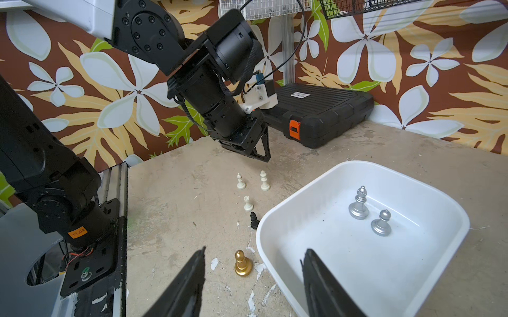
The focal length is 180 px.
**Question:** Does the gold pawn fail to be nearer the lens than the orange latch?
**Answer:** no

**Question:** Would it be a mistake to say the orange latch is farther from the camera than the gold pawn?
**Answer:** no

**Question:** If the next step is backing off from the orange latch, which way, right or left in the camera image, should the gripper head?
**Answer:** left

